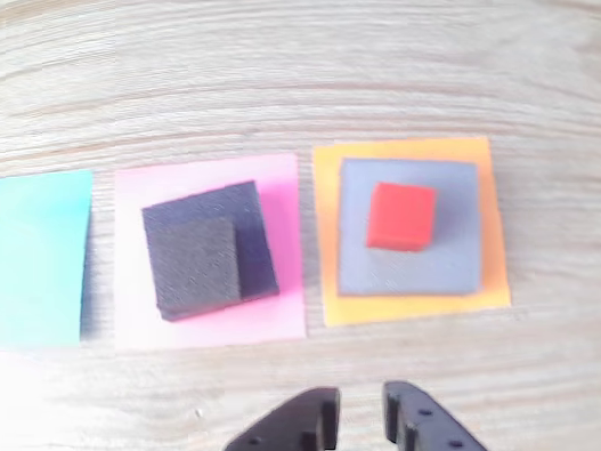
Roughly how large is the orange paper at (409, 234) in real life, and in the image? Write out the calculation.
True size ≈ 11.0 cm
Opposite edges: (399, 140), (418, 315)
Apparent size = sqrt((418 - 399)^2 + (315 - 140)^2) = 176 px
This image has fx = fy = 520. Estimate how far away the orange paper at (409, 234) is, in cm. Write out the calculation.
Depth = focal length * true size / apparent size = 520 * 11.0 / 176 = 32.5 cm
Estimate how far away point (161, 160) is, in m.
0.321
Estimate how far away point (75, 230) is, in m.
0.303
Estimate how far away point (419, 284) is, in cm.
29.3
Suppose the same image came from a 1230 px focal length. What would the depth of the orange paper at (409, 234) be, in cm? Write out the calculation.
Depth = focal length * true size / apparent size = 1230 * 11.0 / 176 = 76.9 cm
